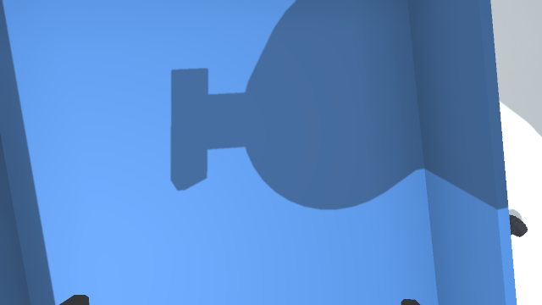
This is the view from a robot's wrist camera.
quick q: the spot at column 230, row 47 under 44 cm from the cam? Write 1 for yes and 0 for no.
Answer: 1
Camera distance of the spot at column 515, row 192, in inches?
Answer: 10.1 in.
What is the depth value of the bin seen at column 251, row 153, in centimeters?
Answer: 22.0 cm.
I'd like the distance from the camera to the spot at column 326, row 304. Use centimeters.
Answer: 23.3 cm.
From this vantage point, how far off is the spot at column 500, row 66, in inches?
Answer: 9.8 in.
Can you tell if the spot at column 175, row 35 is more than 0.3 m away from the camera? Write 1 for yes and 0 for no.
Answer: 0
